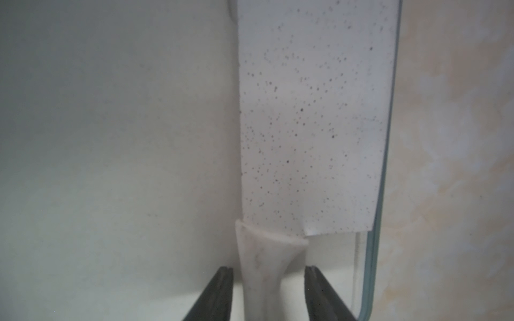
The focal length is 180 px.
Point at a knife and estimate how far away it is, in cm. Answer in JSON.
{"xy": [311, 125], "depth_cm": 8.4}
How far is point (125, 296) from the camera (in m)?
0.092
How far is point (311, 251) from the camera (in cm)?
9.7
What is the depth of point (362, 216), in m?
0.096
